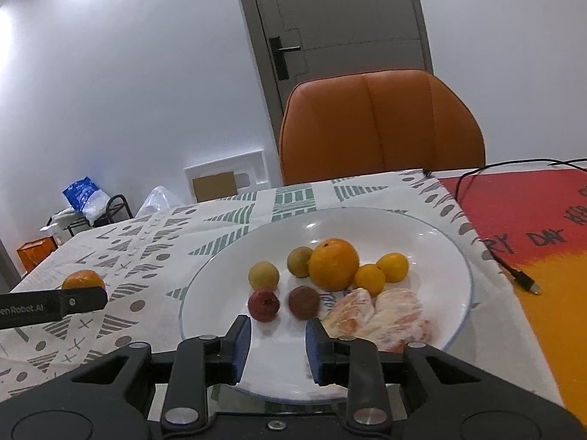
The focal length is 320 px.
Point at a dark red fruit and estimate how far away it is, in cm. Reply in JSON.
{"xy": [304, 303], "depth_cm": 22.8}
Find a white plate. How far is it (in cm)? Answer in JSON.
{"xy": [430, 238], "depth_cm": 23.4}
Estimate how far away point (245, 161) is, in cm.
166.8
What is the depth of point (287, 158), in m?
0.64
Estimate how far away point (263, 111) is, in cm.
155.0
